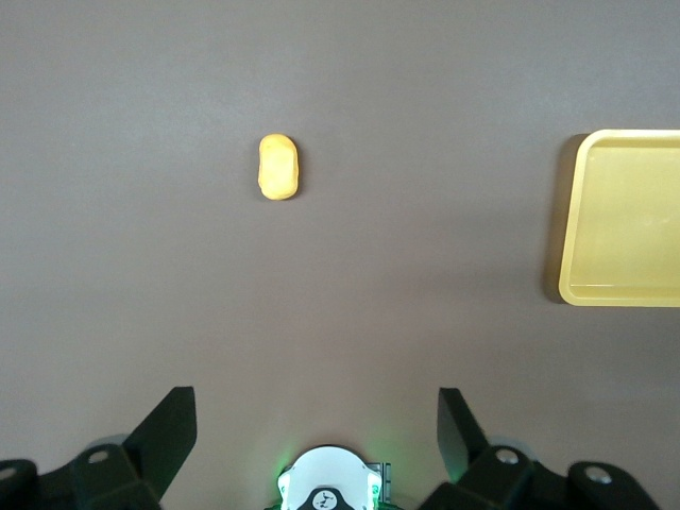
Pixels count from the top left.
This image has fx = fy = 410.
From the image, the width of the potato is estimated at 5.7 cm.
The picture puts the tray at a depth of 62.2 cm.
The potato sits 57.6 cm from the camera.
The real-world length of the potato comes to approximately 9.3 cm.
